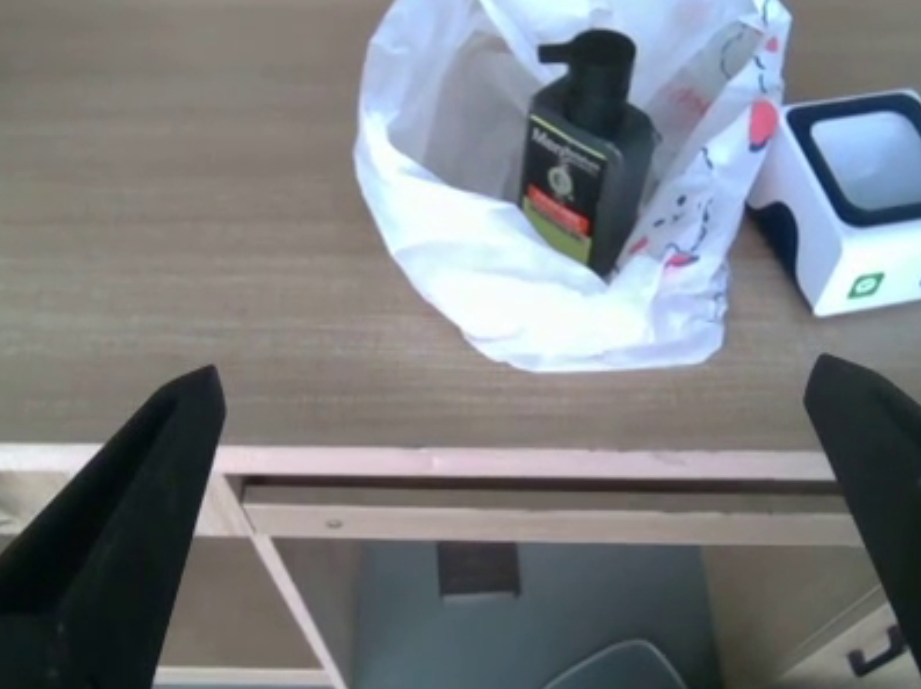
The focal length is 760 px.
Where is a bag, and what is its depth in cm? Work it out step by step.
Pixel: (465, 291)
Edge pixels: (358, 180), (755, 180)
Size in the image = 755 - 358 = 397 px
True size ≈ 21.2 cm
Depth = focal length * true size / size in the image = 760 * 21.2 / 397 = 40.6 cm
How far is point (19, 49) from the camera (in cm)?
56.8
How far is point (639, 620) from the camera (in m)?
1.03
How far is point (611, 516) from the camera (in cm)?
48.3
